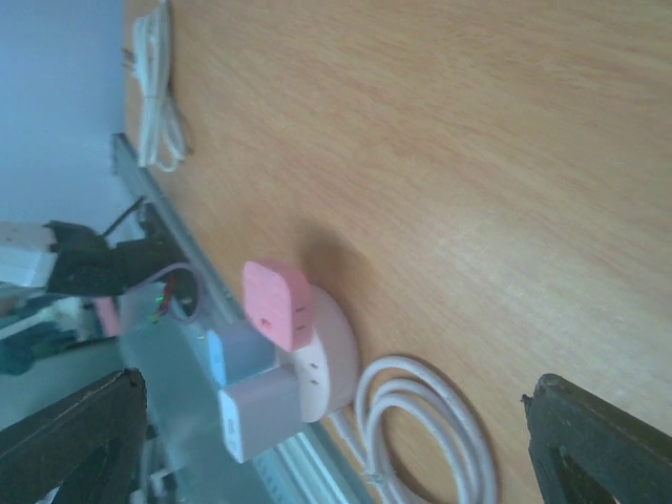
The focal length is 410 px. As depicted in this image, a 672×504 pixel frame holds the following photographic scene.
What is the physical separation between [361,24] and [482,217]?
132mm

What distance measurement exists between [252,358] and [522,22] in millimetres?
269

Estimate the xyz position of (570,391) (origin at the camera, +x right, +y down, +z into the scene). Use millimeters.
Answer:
(44, 26, 76)

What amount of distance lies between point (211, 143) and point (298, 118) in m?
0.163

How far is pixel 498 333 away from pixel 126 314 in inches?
33.87

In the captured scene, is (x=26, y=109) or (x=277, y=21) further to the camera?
(x=26, y=109)

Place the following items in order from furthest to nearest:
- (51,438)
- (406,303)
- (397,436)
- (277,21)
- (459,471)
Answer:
(277,21)
(397,436)
(406,303)
(459,471)
(51,438)

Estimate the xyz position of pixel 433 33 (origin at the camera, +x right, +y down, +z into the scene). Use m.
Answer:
(0.049, -0.105, 0.200)

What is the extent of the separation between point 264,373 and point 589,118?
0.258 m

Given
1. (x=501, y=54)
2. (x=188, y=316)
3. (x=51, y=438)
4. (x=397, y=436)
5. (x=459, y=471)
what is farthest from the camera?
(x=188, y=316)

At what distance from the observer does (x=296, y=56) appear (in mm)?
288

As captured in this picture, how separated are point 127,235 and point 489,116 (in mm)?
706

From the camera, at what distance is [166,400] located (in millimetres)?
734

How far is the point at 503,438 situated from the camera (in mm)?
207

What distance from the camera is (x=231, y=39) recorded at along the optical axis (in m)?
0.356

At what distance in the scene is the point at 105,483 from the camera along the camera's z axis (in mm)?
78

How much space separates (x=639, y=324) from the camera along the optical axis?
0.152 metres

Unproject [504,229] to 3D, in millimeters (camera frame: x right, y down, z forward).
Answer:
(78, -9, 188)

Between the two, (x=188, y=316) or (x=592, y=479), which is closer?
(x=592, y=479)

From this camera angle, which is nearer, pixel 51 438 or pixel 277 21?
pixel 51 438

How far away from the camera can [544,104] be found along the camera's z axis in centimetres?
16.5

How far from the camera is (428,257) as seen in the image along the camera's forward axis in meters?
0.226

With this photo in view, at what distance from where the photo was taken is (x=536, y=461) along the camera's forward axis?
0.087 m
